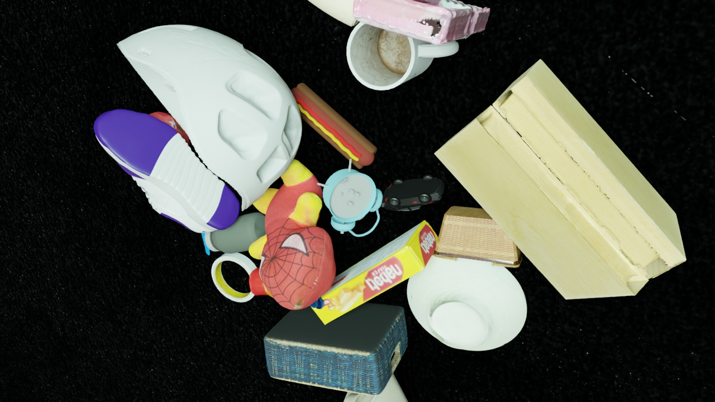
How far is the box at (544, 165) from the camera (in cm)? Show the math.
Endpoints: (487, 107), (642, 286)
True size ≈ 26.8 cm
Apparent size = √((642 - 487)² + (286 - 107)²) = 237 px
Focal length ≈ 510 px
Depth = focal length × true size / apparent size = 510 × 26.8 / 237 = 57.7 cm
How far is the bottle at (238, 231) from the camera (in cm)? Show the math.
Endpoints: (205, 249), (264, 220)
True size ≈ 11.0 cm
Apparent size = √((264 - 205)² + (249 - 220)²) = 66 px
Depth = focal length × true size / apparent size = 510 × 11.0 / 66 = 85.0 cm
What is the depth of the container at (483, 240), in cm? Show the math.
Endpoints: (436, 244), (521, 256)
True size ≈ 11.6 cm
Apparent size = √((521 - 436)² + (256 - 244)²) = 86 px
Depth = focal length × true size / apparent size = 510 × 11.6 / 86 = 68.8 cm
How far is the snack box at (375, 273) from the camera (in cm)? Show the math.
Endpoints: (315, 313), (437, 236)
True size ≈ 21.4 cm
Apparent size = √((437 - 315)² + (313 - 236)²) = 144 px
Depth = focal length × true size / apparent size = 510 × 21.4 / 144 = 75.8 cm
